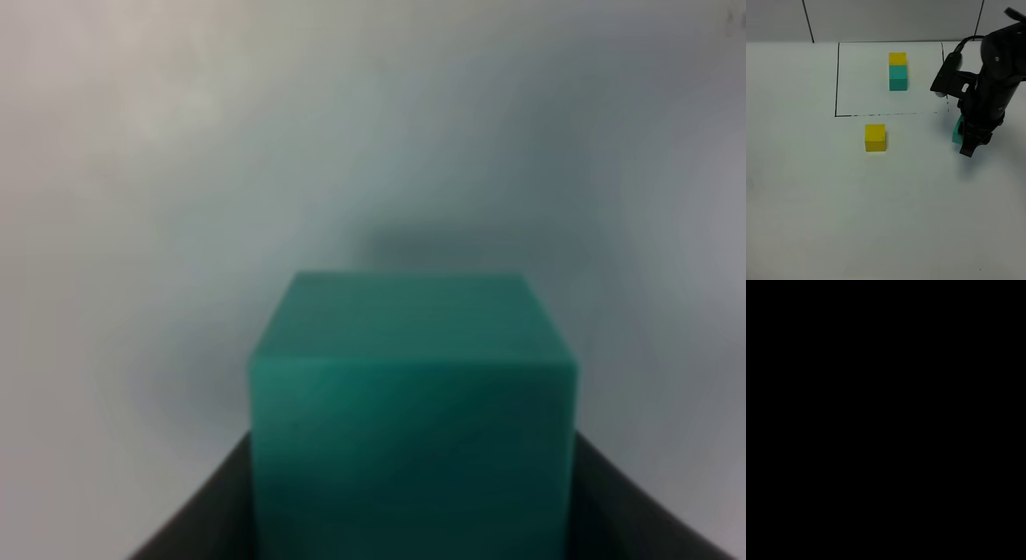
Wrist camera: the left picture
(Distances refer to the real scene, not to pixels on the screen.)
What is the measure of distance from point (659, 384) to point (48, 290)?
15.8 cm

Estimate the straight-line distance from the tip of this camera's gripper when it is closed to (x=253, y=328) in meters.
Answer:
0.068

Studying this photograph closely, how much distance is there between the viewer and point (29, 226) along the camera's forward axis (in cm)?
16.4

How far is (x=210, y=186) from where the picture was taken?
16.6 centimetres

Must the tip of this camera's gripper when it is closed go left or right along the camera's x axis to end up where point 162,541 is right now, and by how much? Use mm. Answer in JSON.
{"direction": "left", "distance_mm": 32}

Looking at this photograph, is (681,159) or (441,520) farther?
(681,159)

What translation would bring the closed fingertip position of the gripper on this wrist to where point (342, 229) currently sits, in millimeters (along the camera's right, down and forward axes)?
(-10, -42, 52)

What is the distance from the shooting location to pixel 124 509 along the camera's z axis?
0.300 feet

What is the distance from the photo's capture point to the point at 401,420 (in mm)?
103

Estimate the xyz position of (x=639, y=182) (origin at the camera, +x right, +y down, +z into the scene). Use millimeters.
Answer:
(65, -24, 177)

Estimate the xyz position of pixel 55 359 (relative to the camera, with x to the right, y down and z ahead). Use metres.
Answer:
(-0.077, 0.019, 0.173)

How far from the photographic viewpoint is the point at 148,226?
167mm

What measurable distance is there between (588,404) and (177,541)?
0.126 meters

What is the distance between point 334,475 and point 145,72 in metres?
0.102

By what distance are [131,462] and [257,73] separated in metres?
0.102

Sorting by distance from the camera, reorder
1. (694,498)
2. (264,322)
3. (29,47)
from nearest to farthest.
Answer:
(694,498)
(29,47)
(264,322)

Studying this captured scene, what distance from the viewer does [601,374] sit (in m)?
0.191

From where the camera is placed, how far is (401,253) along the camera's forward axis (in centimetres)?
17.6

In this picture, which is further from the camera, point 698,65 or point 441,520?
point 698,65

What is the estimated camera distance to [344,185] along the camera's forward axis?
170 mm

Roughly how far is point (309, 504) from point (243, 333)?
0.253 ft

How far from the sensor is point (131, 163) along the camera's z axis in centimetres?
16.3

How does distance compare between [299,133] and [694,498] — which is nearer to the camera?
[694,498]

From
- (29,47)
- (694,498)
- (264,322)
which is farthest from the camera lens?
(264,322)

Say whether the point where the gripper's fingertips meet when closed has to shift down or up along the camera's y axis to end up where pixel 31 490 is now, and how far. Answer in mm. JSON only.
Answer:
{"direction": "down", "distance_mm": 23}

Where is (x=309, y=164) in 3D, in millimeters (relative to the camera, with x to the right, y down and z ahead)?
(-16, -27, 168)

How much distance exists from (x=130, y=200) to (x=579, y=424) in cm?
13.0
